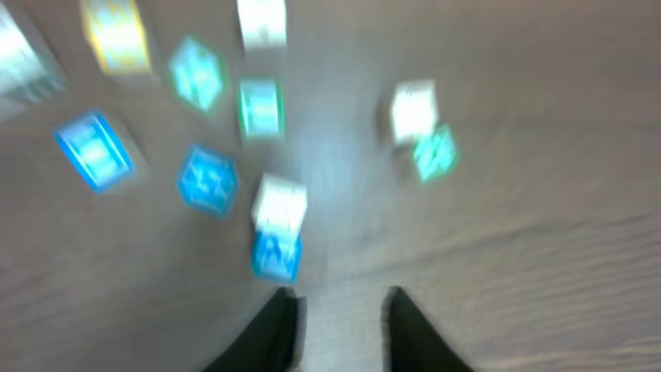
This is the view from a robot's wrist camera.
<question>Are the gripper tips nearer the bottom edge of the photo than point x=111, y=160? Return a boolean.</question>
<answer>True.</answer>
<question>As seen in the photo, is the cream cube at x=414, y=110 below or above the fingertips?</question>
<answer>Above.</answer>
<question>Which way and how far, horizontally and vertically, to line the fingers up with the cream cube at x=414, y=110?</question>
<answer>6.8 centimeters to the right / 0.9 centimeters up.</answer>
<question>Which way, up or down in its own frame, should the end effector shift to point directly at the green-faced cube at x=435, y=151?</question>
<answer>Down.</answer>
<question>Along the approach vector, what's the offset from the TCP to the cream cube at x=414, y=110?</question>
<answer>19.9 centimeters.</answer>
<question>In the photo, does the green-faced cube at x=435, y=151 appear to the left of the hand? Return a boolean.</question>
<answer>False</answer>
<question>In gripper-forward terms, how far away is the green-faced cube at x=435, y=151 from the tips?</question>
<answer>18.3 centimeters.</answer>
